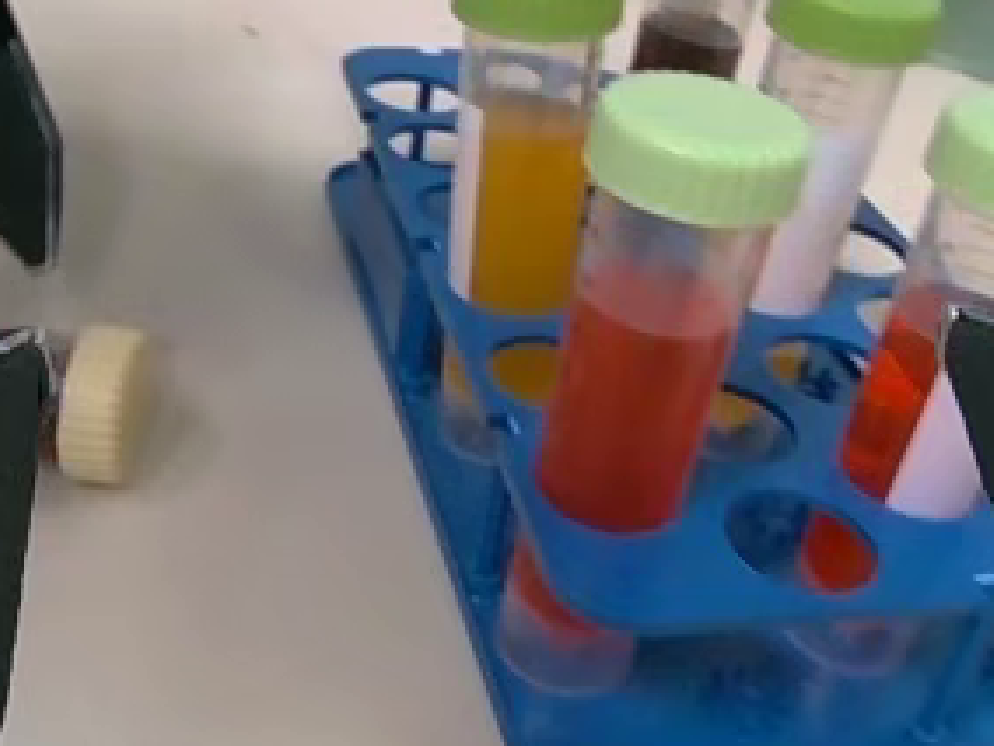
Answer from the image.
**Does a 20 millimetres opening suffice to grasp the green cap located at (x=694, y=148) across its width? Answer yes or no.**
No

**Which is nearer to the camera, would you say: the green cap located at (x=694, y=148) or the blue rack?**
green cap

